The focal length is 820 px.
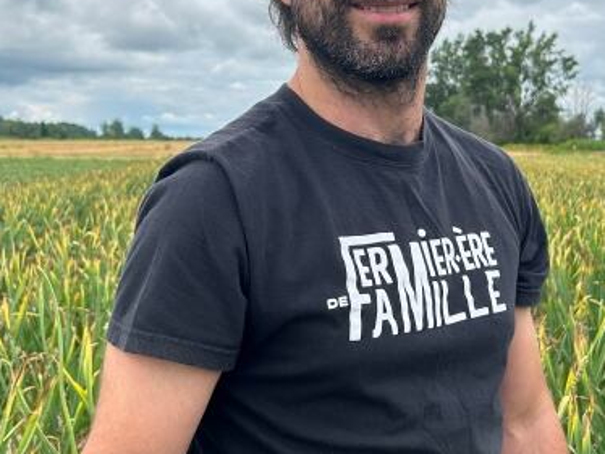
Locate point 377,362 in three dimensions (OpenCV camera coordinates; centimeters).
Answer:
(11, 20, 123)

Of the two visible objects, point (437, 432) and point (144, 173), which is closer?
point (437, 432)

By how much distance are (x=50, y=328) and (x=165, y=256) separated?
2.80 meters

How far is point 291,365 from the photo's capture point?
1.18m

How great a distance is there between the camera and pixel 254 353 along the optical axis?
1.19 meters

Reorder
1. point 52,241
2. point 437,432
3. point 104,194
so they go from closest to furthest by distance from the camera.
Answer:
point 437,432 → point 52,241 → point 104,194

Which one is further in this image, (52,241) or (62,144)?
(62,144)

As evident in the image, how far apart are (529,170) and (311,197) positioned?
74.5ft

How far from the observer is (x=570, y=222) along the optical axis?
726cm

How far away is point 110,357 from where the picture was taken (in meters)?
1.13

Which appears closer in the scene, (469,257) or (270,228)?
(270,228)

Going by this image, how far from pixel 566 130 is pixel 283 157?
7529 centimetres

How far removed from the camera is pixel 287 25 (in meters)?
1.57

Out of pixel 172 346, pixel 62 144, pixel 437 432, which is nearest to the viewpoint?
pixel 172 346

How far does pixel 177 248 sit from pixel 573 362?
7.34 ft

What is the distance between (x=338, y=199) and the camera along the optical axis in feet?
4.15

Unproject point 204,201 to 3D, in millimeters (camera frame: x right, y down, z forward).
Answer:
(-134, -36, 1120)

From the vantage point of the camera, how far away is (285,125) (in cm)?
130

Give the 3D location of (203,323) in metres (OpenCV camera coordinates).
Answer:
(-0.13, 0.13, 1.08)

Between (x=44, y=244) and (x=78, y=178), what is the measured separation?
1214 centimetres

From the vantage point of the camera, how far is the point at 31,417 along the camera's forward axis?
221 cm

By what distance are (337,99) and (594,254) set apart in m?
4.49

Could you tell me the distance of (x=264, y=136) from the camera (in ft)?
4.12
